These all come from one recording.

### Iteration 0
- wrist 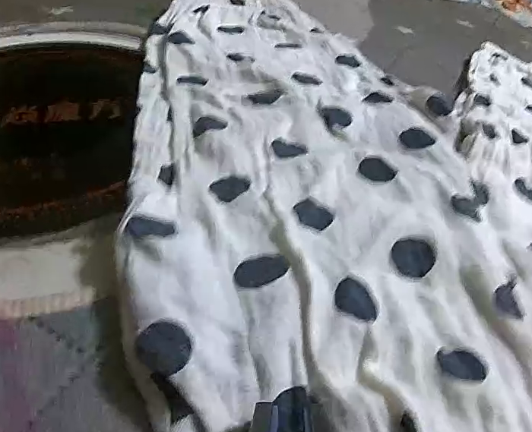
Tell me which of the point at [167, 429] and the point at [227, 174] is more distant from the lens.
The point at [227, 174].

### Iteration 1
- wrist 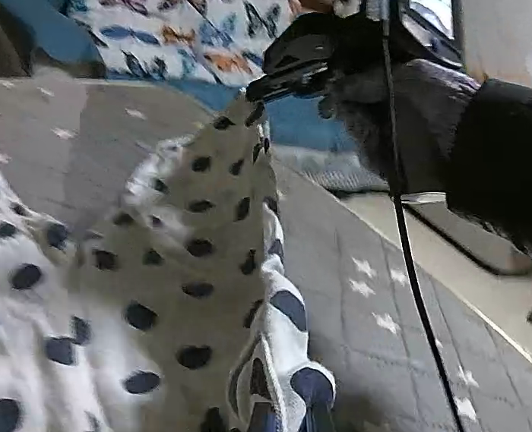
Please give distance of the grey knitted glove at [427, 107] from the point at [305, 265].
Approx. 17.6 centimeters.

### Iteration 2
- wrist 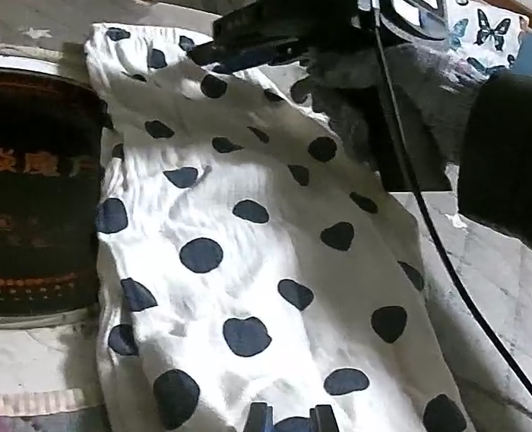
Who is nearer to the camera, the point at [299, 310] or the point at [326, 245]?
The point at [299, 310].
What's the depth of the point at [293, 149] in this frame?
Approx. 39.3 centimeters.
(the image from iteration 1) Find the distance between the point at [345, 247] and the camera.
Approx. 53.2 centimeters.

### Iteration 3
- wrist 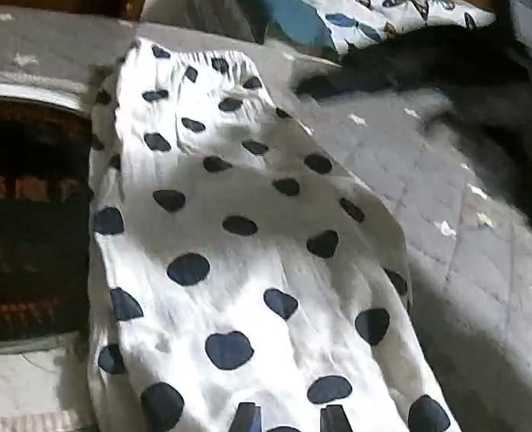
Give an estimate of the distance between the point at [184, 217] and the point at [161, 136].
Approx. 9.1 centimeters.
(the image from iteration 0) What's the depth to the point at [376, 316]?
Approx. 20.7 centimeters.
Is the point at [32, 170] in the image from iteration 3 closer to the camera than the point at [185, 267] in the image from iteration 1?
Yep.
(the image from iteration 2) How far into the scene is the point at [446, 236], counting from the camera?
Approx. 41.2 centimeters.
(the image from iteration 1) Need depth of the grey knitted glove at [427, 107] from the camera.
Approx. 36.4 centimeters.
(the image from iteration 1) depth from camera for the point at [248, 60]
Approx. 250.4 centimeters.
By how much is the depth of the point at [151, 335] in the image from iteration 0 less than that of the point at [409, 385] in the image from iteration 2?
6.9 centimeters.
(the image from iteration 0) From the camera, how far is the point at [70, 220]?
Approx. 24.6 centimeters.
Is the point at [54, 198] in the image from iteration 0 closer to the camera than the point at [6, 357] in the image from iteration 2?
Nope.
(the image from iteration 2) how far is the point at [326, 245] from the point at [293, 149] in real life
Approx. 10.2 centimeters.
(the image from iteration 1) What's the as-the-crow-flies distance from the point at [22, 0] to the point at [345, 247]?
Approx. 170.0 centimeters.
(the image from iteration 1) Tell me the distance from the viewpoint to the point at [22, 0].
Approx. 173.1 centimeters.
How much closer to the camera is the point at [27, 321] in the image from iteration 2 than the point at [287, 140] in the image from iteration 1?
193.1 centimeters.
